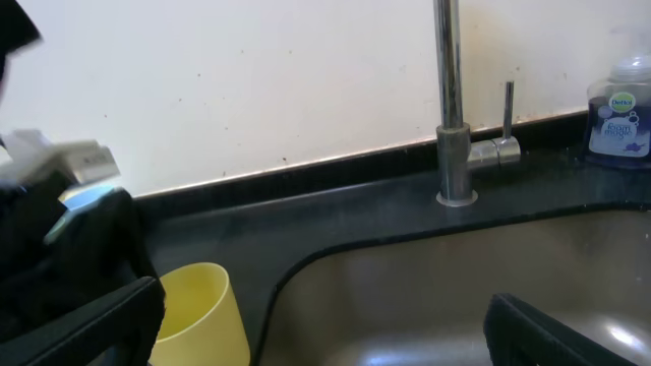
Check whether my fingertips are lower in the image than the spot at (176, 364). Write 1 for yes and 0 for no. 0.
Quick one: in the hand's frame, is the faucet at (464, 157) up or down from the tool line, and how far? Shift 7.2 cm down.
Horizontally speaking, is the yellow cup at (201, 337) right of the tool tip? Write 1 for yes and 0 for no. 0
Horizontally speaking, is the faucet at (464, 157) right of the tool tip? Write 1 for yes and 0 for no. 1
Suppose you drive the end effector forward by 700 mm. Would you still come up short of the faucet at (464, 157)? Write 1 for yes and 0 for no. 0
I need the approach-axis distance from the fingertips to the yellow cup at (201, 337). Close to 7.0 cm.
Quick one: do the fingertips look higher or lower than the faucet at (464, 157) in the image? The fingertips are lower in the image.
